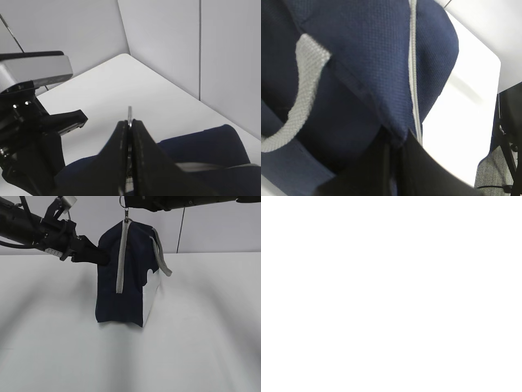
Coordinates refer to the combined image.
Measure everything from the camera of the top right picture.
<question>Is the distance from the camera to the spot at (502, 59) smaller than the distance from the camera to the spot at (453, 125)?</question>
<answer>no</answer>
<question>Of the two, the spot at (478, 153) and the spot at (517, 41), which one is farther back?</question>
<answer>Ranking the spot at (478, 153) and the spot at (517, 41) by depth, the farther comes out as the spot at (517, 41).</answer>
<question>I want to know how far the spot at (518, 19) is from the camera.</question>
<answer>Along the camera's viewing axis, the spot at (518, 19) is 63.1 cm out.</answer>
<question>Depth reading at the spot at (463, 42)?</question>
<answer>The spot at (463, 42) sits 62.5 cm from the camera.</answer>
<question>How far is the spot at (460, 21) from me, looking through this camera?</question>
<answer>Measured from the camera, the spot at (460, 21) is 70.3 cm away.</answer>
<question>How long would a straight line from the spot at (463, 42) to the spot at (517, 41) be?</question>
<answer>In the real scene, the spot at (463, 42) and the spot at (517, 41) are separated by 20.5 cm, point to point.</answer>
